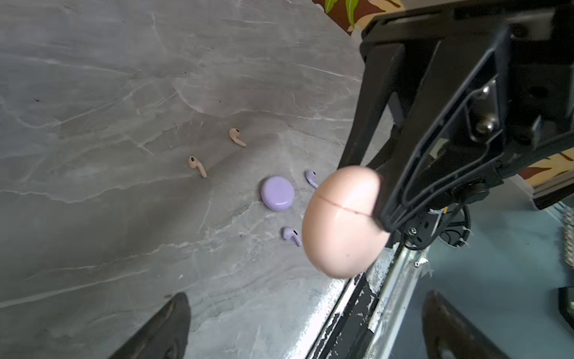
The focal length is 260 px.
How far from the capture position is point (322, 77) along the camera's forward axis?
0.55 meters

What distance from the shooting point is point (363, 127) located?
0.13 m

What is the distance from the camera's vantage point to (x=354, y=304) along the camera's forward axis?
1.212 ft

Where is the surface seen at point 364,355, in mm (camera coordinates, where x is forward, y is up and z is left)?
(344, -209, -101)

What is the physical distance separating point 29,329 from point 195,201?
178 millimetres

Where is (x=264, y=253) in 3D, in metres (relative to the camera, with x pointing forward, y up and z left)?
(0.360, -0.091, 0.028)

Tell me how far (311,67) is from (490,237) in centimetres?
48.8

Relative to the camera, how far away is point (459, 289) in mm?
429

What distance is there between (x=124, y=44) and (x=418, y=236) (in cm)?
56.4

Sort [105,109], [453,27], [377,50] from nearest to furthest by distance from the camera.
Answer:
[453,27] → [377,50] → [105,109]

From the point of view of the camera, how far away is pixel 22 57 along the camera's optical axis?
0.37 metres

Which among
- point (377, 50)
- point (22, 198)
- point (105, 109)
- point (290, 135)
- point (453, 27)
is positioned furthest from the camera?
point (290, 135)

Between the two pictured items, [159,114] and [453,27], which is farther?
[159,114]

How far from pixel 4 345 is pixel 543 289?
77.8 centimetres

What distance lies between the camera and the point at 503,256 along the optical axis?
19.26 inches

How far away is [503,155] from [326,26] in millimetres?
624

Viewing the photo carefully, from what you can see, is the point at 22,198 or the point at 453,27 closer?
the point at 453,27

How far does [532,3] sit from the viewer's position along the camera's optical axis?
0.299 feet

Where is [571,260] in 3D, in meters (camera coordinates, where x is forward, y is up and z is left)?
(0.529, -0.161, -0.608)

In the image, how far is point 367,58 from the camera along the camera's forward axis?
0.452ft

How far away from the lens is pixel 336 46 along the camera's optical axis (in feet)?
2.02

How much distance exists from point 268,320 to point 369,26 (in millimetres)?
310

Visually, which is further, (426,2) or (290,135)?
(290,135)
